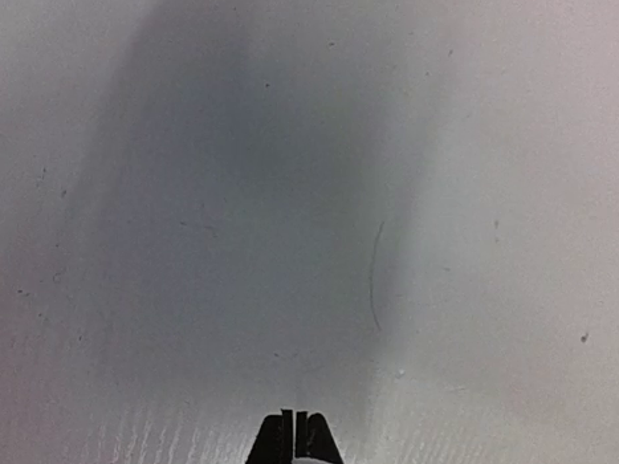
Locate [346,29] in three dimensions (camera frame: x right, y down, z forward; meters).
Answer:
(0.014, -0.075, 0.156)

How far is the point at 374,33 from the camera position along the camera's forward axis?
0.157 metres

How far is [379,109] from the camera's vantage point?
0.155m

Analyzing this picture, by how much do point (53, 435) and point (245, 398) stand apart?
74mm

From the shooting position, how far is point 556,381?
0.157 meters

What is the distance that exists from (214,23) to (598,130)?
0.165 meters

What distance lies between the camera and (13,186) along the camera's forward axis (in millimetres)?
139

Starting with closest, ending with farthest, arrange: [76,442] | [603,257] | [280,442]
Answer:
[280,442] < [76,442] < [603,257]

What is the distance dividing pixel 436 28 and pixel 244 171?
9.4 centimetres

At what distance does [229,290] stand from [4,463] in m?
0.116

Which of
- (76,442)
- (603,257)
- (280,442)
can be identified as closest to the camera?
(280,442)

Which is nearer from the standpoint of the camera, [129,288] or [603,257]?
[129,288]

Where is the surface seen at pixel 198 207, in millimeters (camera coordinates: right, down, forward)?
(-37, -8, 146)

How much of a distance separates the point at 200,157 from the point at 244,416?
89 mm

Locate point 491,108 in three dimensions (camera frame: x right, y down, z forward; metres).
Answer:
(0.070, -0.047, 0.160)

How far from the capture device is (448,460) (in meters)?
0.150

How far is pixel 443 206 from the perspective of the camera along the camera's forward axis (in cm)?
15.5

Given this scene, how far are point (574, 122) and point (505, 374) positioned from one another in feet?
0.349

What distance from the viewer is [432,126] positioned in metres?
0.157

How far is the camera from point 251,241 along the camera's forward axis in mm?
148

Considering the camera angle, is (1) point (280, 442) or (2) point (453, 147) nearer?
(1) point (280, 442)

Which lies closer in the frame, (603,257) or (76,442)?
(76,442)

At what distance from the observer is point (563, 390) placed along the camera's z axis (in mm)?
157
